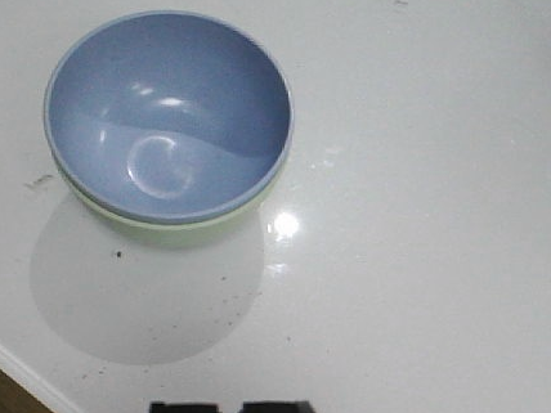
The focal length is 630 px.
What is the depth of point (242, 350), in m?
0.358
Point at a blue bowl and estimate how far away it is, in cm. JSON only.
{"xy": [169, 107], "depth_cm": 39.9}
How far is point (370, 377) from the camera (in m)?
0.354
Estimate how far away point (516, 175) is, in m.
0.424
